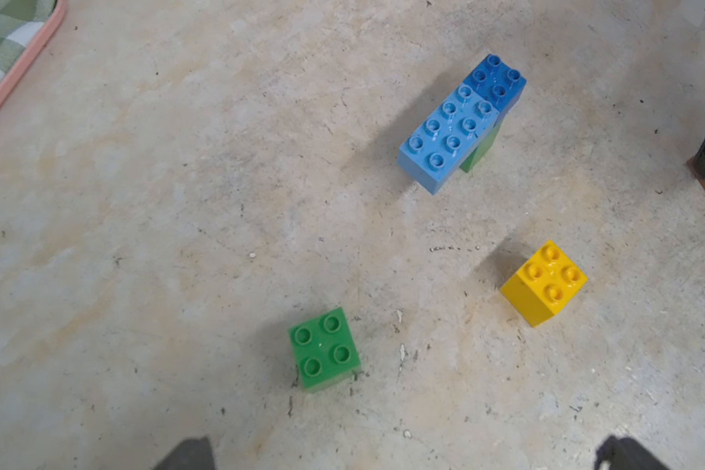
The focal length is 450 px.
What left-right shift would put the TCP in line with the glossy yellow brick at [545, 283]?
8.7cm to the right, roughly.

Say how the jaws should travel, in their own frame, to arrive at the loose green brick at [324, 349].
The gripper should go 3.8cm to the left, 8.7cm down and 11.6cm forward.

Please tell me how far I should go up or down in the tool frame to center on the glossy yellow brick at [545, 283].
Move 7.3cm down.

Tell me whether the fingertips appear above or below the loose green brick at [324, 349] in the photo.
In the photo, the fingertips are below the loose green brick at [324, 349].

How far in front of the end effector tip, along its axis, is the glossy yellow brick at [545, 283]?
The glossy yellow brick at [545, 283]: 15.1cm.

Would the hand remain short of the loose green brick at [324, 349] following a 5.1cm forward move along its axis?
Yes.

